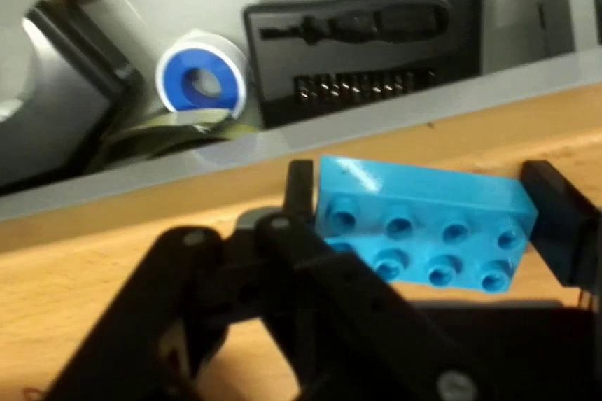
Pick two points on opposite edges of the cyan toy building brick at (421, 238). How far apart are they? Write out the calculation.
True size ≈ 3.6 cm
Edges: (416, 283), (431, 169)
Apparent size = √((431 − 416)² + (283 − 169)²) = 115 px
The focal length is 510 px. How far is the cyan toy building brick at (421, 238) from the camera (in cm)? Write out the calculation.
Depth = focal length × true size ÷ apparent size = 510 × 3.6 ÷ 115 = 16.0 cm
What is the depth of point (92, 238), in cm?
20.4
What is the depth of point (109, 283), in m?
0.21
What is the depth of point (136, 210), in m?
0.21
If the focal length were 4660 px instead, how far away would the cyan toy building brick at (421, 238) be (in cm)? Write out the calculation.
Depth = focal length × true size ÷ apparent size = 4660 × 3.6 ÷ 115 = 145.9 cm
